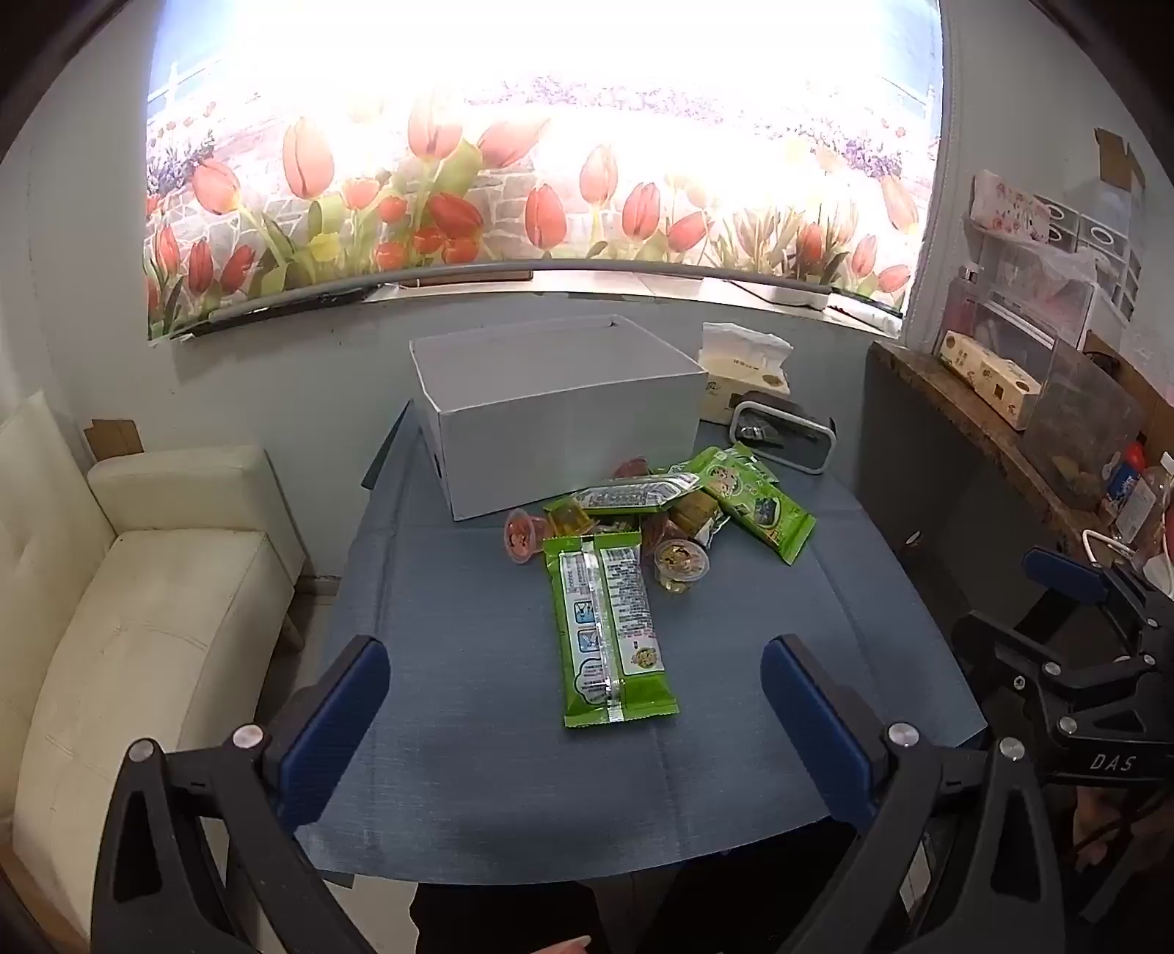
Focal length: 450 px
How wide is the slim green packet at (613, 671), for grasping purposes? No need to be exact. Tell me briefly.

About 0.07 meters across.

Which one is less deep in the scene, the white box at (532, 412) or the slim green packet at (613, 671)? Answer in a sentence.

The slim green packet is closer to the camera.

